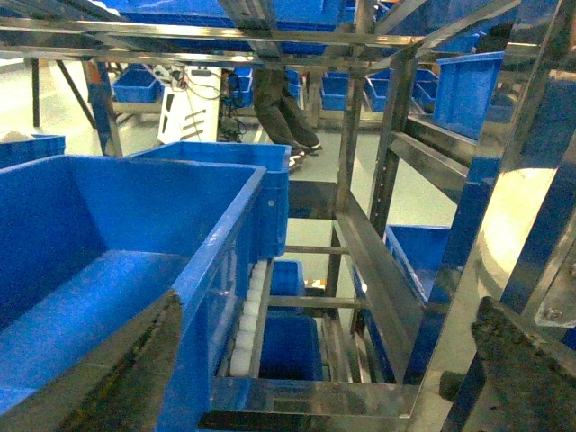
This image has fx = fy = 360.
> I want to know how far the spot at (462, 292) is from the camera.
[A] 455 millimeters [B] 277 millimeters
[B]
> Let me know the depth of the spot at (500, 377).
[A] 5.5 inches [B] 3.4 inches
[B]
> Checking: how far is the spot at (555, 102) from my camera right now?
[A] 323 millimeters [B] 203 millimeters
[B]
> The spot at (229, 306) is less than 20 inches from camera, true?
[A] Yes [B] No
[A]
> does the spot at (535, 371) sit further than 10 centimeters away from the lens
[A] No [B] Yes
[A]
